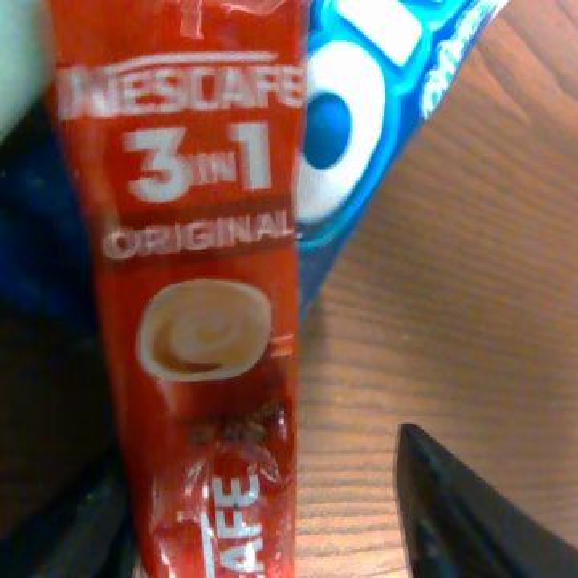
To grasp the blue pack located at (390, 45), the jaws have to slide right.
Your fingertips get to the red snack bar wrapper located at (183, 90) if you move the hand 0.8 cm left, 6.7 cm up and 0.9 cm back.
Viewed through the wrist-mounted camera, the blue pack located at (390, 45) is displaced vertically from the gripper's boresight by 7.2 cm up.
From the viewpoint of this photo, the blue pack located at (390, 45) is 8.8 cm away.
